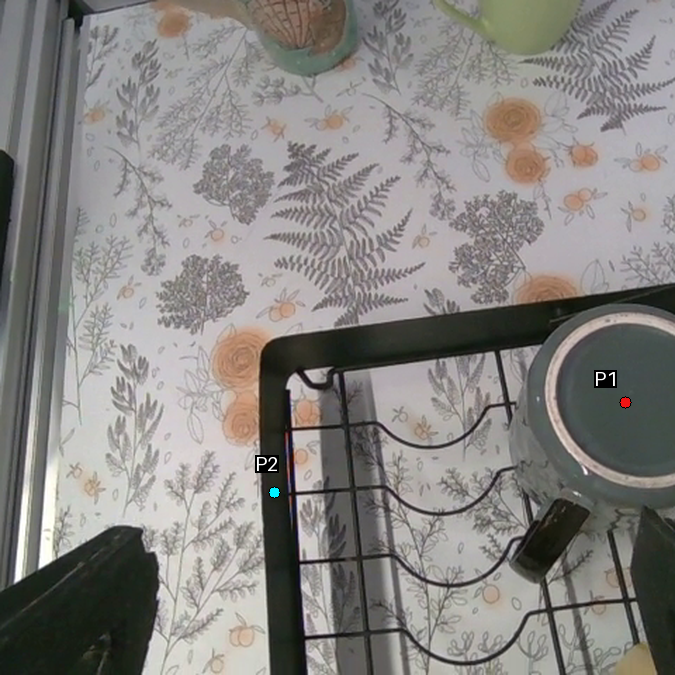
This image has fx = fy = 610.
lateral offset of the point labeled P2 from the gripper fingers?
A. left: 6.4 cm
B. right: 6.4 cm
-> A.
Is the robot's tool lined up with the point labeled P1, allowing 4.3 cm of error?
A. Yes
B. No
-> B.
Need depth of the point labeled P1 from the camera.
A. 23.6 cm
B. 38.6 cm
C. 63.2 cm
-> A.
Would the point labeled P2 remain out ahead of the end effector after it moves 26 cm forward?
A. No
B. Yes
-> A.
